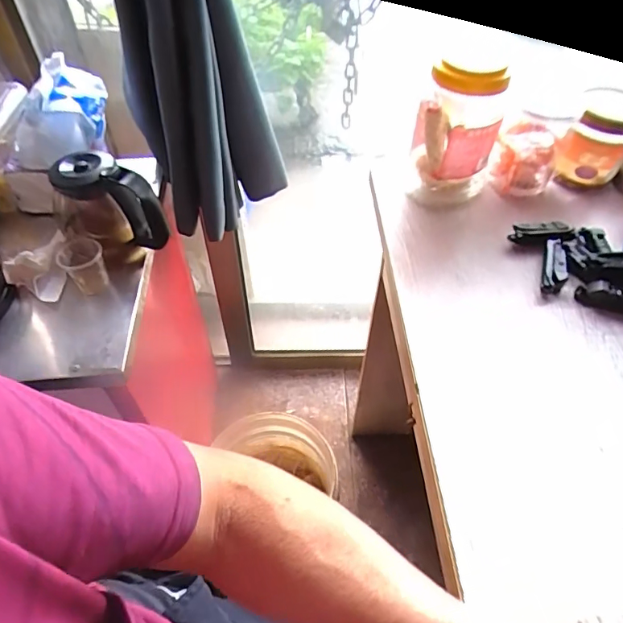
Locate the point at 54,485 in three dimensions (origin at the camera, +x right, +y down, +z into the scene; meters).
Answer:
(-0.121, 0.082, 0.222)

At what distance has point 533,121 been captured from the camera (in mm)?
595

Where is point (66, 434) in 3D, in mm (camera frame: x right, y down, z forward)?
(-126, 63, 243)

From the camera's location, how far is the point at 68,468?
9.09 inches

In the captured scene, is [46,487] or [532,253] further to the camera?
[532,253]

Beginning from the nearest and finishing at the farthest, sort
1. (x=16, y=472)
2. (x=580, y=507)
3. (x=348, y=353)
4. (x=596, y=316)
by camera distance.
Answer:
(x=16, y=472), (x=580, y=507), (x=596, y=316), (x=348, y=353)

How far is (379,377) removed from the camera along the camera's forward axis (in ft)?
3.12

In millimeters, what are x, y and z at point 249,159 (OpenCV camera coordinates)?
(-92, -226, 702)

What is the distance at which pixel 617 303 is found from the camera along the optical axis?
48.4cm

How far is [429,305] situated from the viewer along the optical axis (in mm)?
498

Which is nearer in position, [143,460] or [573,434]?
[143,460]

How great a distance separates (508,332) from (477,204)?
0.663 ft

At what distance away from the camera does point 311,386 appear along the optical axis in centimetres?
131.6

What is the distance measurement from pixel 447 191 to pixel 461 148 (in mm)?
67

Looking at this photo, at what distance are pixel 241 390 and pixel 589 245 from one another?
1052 mm

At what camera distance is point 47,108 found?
2.092 ft

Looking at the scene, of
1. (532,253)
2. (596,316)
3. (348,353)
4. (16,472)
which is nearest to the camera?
(16,472)

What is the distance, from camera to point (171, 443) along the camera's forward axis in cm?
30.3

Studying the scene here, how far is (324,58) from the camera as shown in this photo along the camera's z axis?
1954 mm

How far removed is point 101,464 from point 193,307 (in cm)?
109.8

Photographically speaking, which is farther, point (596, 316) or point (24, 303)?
point (24, 303)

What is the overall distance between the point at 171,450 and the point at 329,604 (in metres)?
0.13

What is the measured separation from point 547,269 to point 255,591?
0.42 meters
